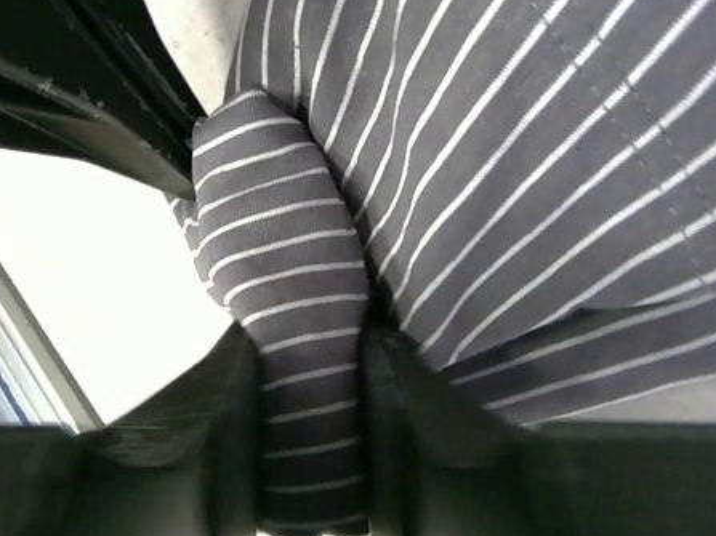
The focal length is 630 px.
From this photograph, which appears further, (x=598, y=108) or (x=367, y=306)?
(x=367, y=306)

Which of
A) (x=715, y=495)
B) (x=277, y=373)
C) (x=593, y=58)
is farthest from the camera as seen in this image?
(x=277, y=373)

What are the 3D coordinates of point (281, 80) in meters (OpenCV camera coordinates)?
(-0.017, -0.040, 0.133)

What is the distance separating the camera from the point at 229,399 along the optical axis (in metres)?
0.090

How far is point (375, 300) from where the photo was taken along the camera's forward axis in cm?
13.5

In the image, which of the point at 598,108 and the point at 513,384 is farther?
the point at 513,384

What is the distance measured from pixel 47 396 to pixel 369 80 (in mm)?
290

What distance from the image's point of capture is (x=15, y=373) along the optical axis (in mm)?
358

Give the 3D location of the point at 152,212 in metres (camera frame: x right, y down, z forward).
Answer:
(-0.068, -0.019, 0.204)

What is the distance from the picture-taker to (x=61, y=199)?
0.806 feet

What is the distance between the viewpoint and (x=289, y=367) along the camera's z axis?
0.122m

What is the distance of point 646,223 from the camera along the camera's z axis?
102mm

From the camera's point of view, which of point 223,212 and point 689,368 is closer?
point 689,368

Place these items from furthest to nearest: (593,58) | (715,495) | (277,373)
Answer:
(277,373)
(593,58)
(715,495)

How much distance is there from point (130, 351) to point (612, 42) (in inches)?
8.19

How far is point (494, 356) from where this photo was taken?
125 mm

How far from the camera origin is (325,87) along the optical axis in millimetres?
127

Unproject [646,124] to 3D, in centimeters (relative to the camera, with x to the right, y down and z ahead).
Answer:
(4.5, -2.2, 9.9)

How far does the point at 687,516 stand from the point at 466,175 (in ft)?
0.285

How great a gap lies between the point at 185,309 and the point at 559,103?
14.5 cm

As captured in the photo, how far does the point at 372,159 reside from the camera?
0.128 m

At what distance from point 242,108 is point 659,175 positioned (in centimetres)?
8.0

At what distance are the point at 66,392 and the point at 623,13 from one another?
0.994 ft
